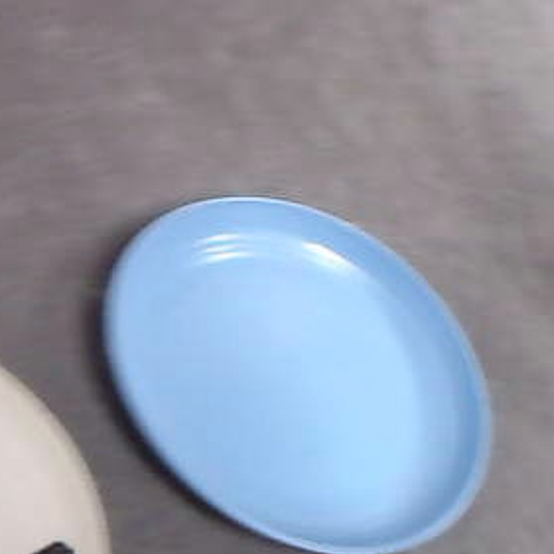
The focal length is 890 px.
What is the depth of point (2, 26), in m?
0.476
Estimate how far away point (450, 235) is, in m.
0.594
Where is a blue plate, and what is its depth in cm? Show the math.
Location: (298, 375)
Edges: (120, 256), (475, 493)
Apparent size = sqrt((475 - 120)**2 + (493 - 256)**2) = 427 px
Physical size ~ 20.1 cm
Distance from the camera = focal length * physical size / apparent size = 890 * 20.1 / 427 = 41.9 cm
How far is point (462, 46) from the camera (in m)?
0.743
